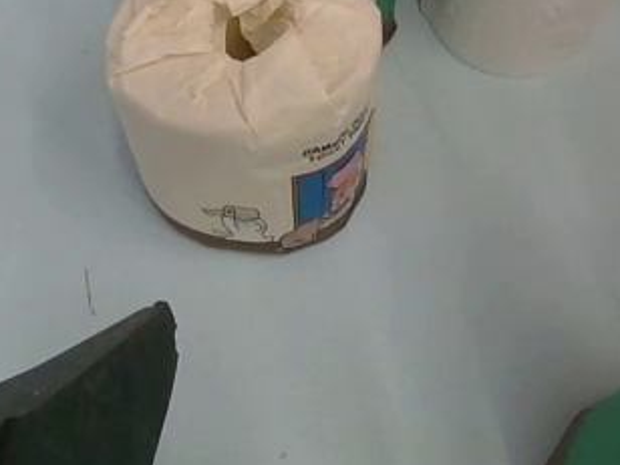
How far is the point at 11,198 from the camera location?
415mm

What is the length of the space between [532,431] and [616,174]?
16.2cm

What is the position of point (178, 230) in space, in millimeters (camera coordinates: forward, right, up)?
(410, -66, 1)

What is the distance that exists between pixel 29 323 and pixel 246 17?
178 millimetres

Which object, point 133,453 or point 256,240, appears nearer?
point 133,453

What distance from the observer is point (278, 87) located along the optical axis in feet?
1.00

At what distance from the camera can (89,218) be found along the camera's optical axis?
41.2cm

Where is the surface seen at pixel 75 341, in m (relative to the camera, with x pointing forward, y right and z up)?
(0.384, -0.108, -0.051)

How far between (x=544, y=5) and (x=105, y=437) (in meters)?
0.36

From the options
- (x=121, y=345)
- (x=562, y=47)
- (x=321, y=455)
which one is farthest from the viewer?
(x=562, y=47)

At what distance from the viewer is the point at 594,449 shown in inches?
11.71

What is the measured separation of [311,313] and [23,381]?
0.944 ft

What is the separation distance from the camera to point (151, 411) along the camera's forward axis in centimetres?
14.1

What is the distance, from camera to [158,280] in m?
0.40

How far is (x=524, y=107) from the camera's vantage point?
45.4 cm

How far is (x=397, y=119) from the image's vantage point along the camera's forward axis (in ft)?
1.46

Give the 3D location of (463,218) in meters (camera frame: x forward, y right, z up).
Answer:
(0.420, 0.084, 0.008)

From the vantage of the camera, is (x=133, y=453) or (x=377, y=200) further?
(x=377, y=200)

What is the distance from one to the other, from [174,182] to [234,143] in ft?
0.17

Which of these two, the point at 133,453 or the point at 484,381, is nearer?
the point at 133,453

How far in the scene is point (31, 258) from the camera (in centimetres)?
40.1

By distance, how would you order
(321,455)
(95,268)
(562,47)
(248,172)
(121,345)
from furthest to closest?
(562,47) > (95,268) > (321,455) > (248,172) > (121,345)

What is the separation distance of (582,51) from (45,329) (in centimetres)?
34.4
